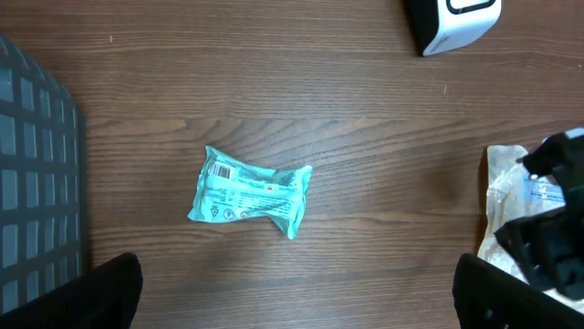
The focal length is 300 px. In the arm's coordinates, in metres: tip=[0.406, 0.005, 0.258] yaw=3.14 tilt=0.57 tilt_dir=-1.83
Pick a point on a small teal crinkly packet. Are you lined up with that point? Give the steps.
Small teal crinkly packet: at (251, 191)
Spot straight below the gripper: (257, 216)
Gap right in the picture ≈ -0.008 m
Gap up in the picture ≈ 0.027 m
Picture right, in the arm's axes = (cos(yaw), sin(yaw)) = (cos(3.14), sin(3.14)) = (-1.000, 0.002)
Picture up, in the arm's axes = (-sin(yaw), cos(yaw)) = (-0.002, -1.000)
Move = gap right * picture right + gap up * picture up = -0.008 * (-1.000, 0.002) + 0.027 * (-0.002, -1.000) = (0.008, -0.027) m
Target = tip + move = (0.406, 0.005) + (0.008, -0.027) = (0.414, -0.022) m
Distance to move = sqrt(0.008^2 + (-0.027)^2) = 0.028 m
Lined up (within 0.02 m)? 0.028 >= 0.02, so no
